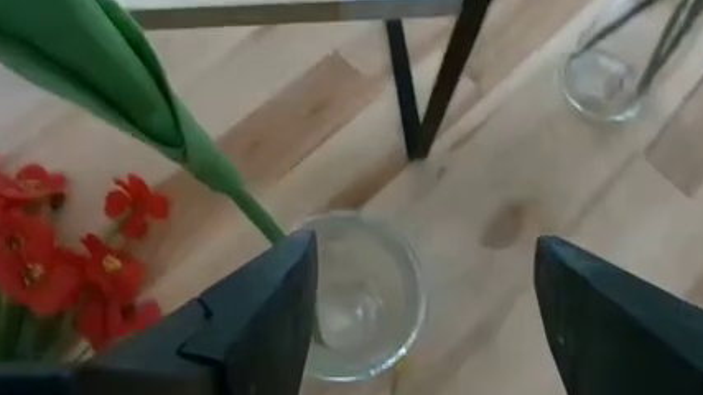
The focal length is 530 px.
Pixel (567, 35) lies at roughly 0.343 metres from the camera.
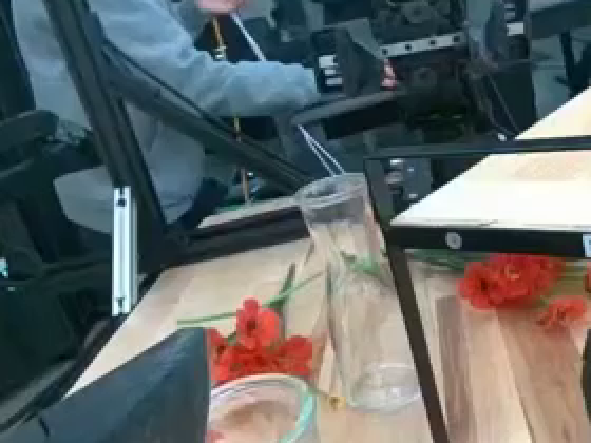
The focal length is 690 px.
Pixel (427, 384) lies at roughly 0.332 metres from the camera.
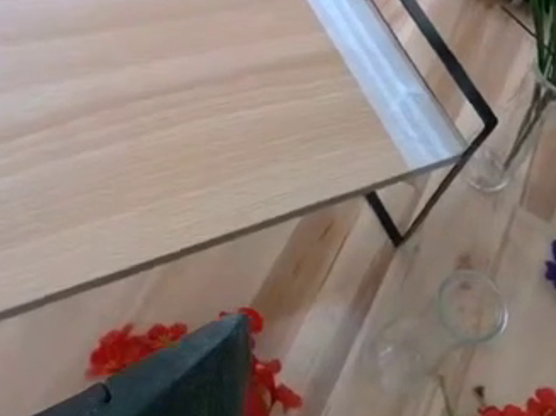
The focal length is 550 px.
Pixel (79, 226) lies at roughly 0.296 metres from the camera.
